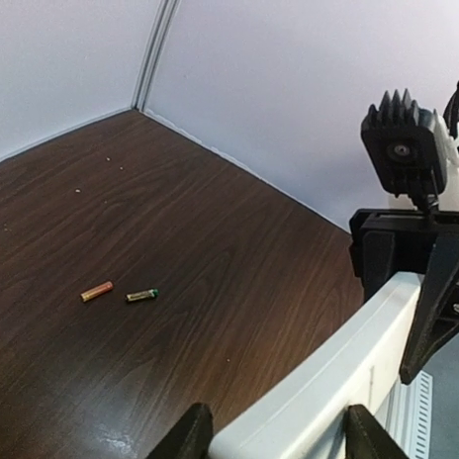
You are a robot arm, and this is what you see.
<question>from the fingertips, is the gold battery @ <148, 294> under 100 mm away
Yes or no?</question>
<answer>No</answer>
<question>With 120 mm more along my pointing direction, would I still be short of the orange battery @ <98, 291>? Yes or no?</question>
<answer>Yes</answer>
<question>Would you say the orange battery @ <98, 291> is left or right of the gripper?</question>
<answer>left</answer>
